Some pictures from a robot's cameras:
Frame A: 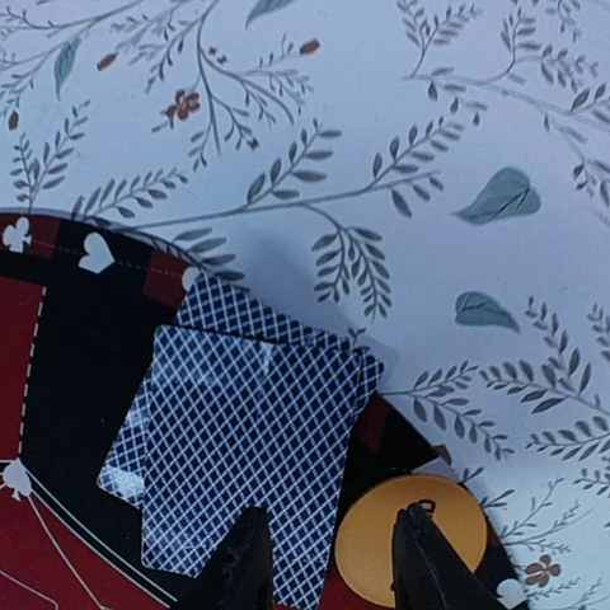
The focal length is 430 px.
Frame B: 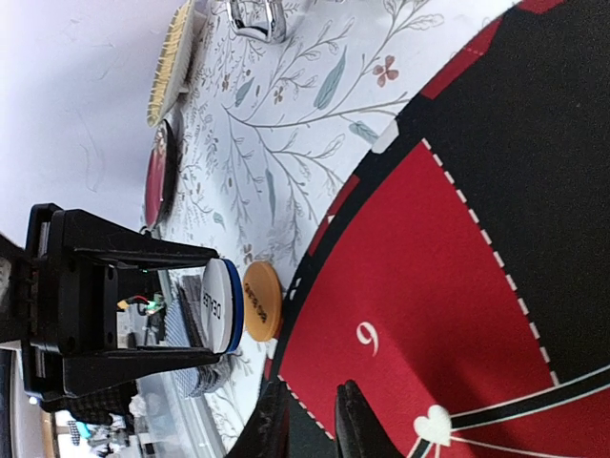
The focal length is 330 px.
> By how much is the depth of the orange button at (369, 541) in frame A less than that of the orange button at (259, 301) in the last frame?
6.2cm
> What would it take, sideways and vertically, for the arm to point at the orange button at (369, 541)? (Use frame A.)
right 1.2cm, then down 3.3cm
